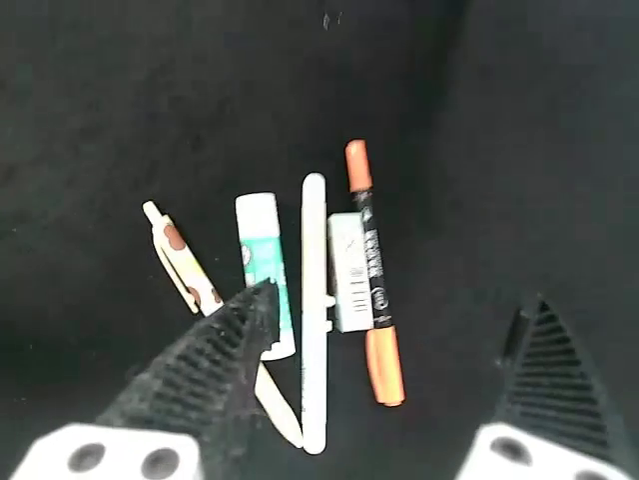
**Question:** Please tell me the depth of the surface at (547, 50) as seen from the camera. Give it in centimetres. Roughly is fine.
**Answer:** 28 cm

**Question:** Q: distance between the surface at (301, 92) and the stationery at pixel (344, 275) in centimetres? Roughly is fine.
**Answer:** 10 cm

**Question:** What margin of depth does the surface at (558, 162) have over the stationery at pixel (344, 275) in centimetres? Roughly is fine.
**Answer:** 4 cm

**Question:** Give the depth of the surface at (61, 210) relative to the camera. Give it in centimetres. Roughly is fine.
**Answer:** 23 cm

